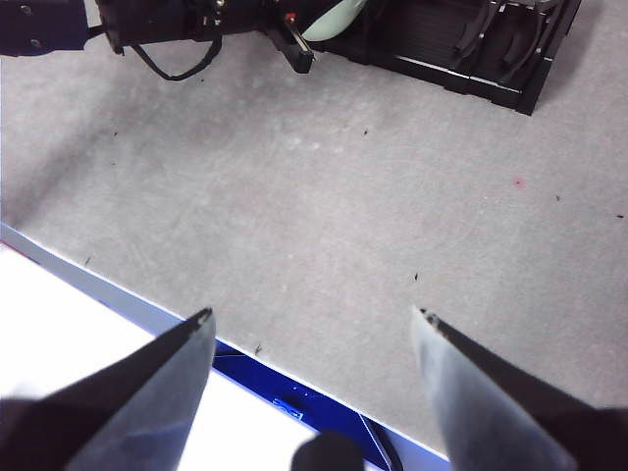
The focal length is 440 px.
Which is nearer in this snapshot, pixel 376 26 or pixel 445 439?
pixel 445 439

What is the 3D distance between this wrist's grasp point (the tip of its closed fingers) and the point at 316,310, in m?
0.285

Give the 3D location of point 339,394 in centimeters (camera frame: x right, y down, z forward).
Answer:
(1.5, 14.0, 38.6)

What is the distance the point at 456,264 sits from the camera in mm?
405

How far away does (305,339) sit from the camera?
408 mm

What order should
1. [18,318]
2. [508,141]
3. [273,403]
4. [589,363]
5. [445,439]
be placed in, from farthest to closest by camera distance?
[18,318]
[508,141]
[273,403]
[589,363]
[445,439]

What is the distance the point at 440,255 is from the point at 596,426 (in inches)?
14.00

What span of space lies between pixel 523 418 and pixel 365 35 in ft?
1.513

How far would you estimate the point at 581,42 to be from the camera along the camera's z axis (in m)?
0.456

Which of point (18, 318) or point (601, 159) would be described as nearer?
point (601, 159)

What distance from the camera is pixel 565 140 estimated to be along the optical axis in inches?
16.72

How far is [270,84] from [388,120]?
146mm

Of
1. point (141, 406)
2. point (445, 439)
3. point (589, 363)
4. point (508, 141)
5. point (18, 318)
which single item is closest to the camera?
point (141, 406)

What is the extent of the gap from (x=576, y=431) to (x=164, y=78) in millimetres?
532

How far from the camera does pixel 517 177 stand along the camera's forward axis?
1.383 feet

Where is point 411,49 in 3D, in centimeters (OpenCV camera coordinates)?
(9.8, -20.1, 48.3)

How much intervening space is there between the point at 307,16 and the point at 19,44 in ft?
0.747

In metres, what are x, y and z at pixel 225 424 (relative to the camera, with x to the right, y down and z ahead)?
(-0.087, 0.172, 0.401)

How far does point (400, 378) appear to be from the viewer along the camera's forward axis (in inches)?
15.05

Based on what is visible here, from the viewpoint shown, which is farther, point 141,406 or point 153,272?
point 153,272

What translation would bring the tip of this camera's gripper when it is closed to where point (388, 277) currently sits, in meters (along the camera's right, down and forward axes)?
(0.062, 0.014, 0.280)

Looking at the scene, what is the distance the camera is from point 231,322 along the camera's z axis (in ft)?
1.398

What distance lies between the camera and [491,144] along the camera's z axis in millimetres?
438

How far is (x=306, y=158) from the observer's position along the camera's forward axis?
47.2cm

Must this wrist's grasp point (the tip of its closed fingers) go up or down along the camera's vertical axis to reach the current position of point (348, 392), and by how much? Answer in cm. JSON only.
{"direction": "down", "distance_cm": 11.2}

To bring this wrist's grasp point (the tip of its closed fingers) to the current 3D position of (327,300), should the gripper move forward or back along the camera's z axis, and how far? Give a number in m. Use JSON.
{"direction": "forward", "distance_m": 0.283}

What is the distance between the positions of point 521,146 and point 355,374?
268 millimetres
